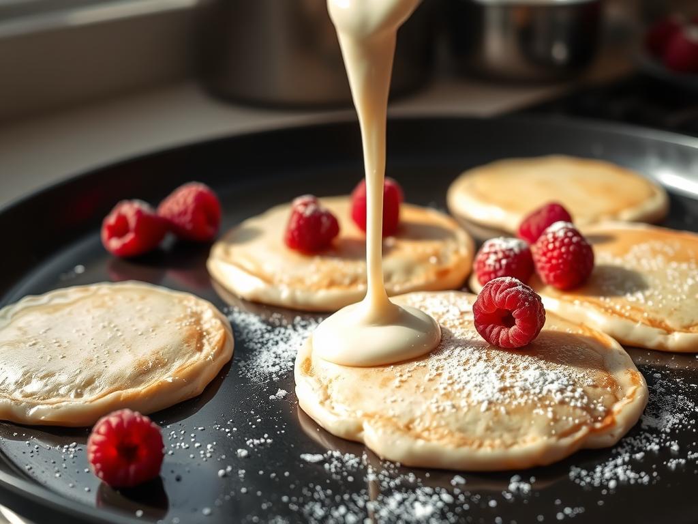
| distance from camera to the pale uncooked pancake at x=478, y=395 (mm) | 365 |
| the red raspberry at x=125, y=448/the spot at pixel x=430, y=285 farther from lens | spot at pixel x=430, y=285 |
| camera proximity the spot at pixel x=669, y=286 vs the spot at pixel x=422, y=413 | spot at pixel x=422, y=413 |
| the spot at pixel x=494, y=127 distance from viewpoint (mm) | 543 |
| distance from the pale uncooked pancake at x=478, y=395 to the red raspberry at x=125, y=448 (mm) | 97 |
